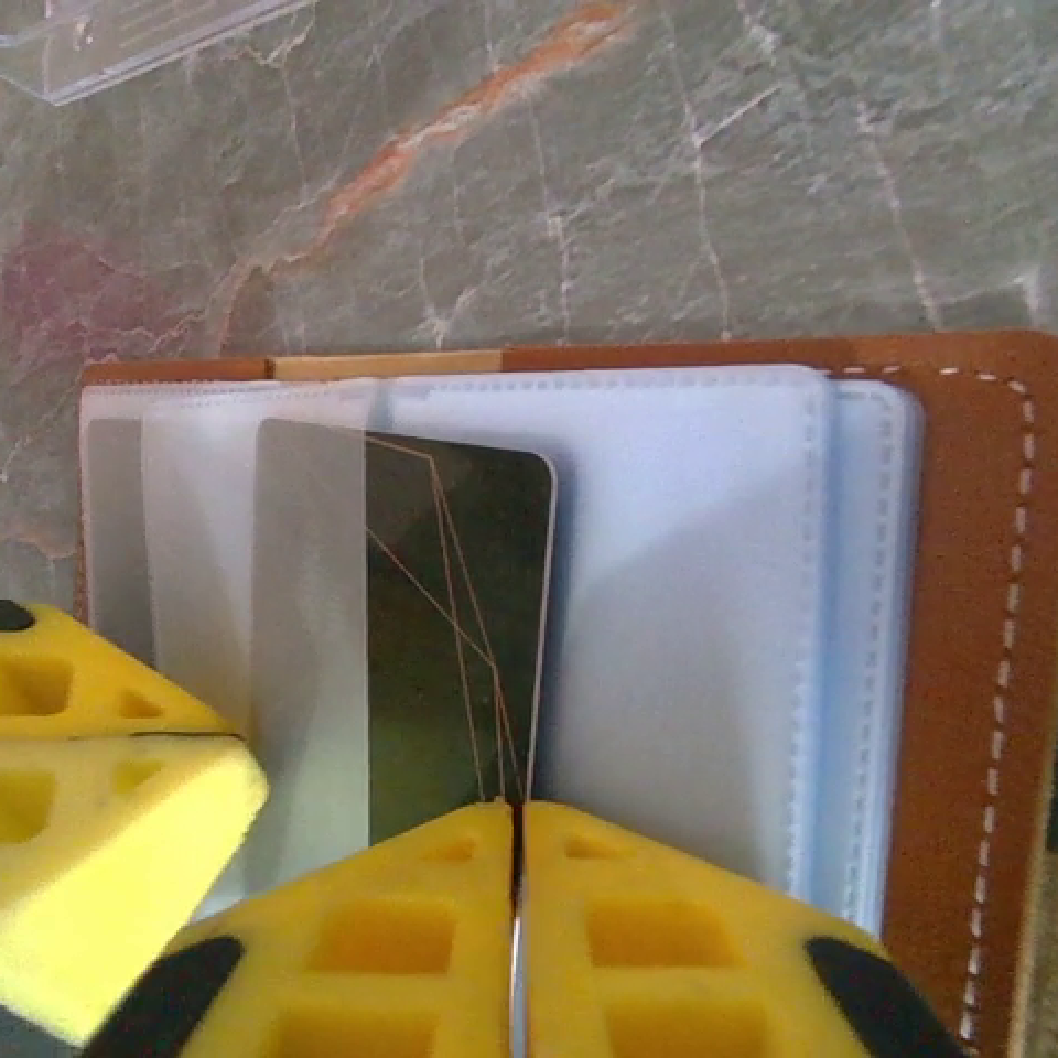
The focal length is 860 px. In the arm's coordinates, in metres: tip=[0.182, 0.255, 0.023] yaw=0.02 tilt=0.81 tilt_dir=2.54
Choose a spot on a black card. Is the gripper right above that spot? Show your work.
Black card: at (459, 620)
Spot straight below the gripper: (575, 823)
Error right in the image ~ -0.009 m
Error up in the image ~ 0.023 m
Image right, in the arm's axes = (cos(yaw), sin(yaw)) = (cos(0.02), sin(0.02)) = (1.000, 0.020)
Image up, in the arm's axes = (-sin(yaw), cos(yaw)) = (-0.020, 1.000)
Move = error right * image right + error up * image up = -0.009 * (1.000, 0.020) + 0.023 * (-0.020, 1.000) = (-0.009, 0.023) m
New position = tip + move = (0.182, 0.255) + (-0.009, 0.023) = (0.173, 0.278) m
Length of the move = sqrt((-0.009)**2 + 0.023**2) = 0.025 m
Lined up (within 0.02 m)? 0.025 >= 0.02, so no
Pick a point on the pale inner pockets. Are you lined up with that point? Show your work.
Pale inner pockets: at (691, 620)
Spot straight below the gripper: (575, 823)
Error right in the image ~ 0.020 m
Error up in the image ~ 0.026 m
Image right, in the arm's axes = (cos(yaw), sin(yaw)) = (cos(0.02), sin(0.02)) = (1.000, 0.020)
Image up, in the arm's axes = (-sin(yaw), cos(yaw)) = (-0.020, 1.000)
Move = error right * image right + error up * image up = 0.020 * (1.000, 0.020) + 0.026 * (-0.020, 1.000) = (0.019, 0.026) m
New position = tip + move = (0.182, 0.255) + (0.019, 0.026) = (0.201, 0.281) m
Length of the move = sqrt(0.019**2 + 0.026**2) = 0.032 m
Lined up (within 0.02 m)? 0.032 >= 0.02, so no
